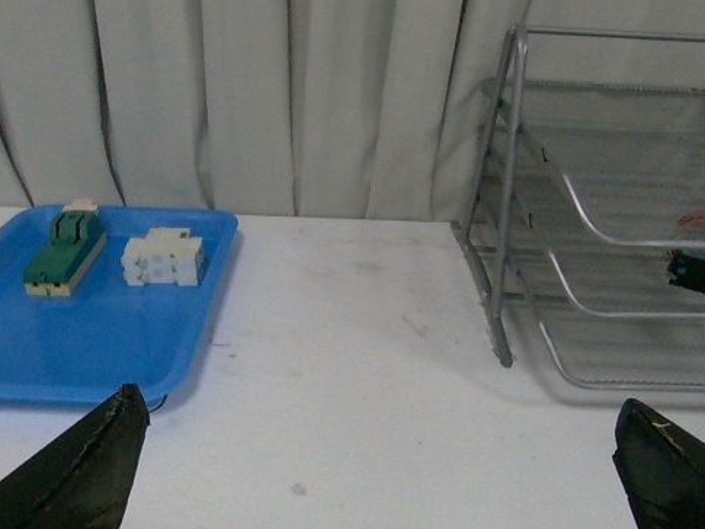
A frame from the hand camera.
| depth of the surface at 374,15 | 63 centimeters |
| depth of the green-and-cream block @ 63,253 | 58 centimeters |
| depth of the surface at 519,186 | 57 centimeters |
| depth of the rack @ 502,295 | 56 centimeters |
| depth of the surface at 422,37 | 62 centimeters |
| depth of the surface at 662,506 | 9 centimeters |
